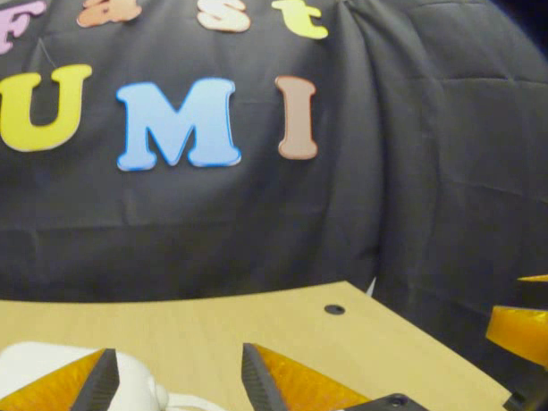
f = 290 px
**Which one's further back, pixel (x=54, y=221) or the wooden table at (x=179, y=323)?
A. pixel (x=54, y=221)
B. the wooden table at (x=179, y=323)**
A. pixel (x=54, y=221)

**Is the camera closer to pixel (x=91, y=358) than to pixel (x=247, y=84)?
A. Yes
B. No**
A. Yes

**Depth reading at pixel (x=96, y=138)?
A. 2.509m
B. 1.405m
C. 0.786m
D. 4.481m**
C. 0.786m

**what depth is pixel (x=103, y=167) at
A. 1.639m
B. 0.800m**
B. 0.800m

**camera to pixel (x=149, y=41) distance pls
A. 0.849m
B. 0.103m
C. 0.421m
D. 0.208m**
A. 0.849m

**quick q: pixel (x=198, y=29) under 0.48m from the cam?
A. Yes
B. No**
B. No

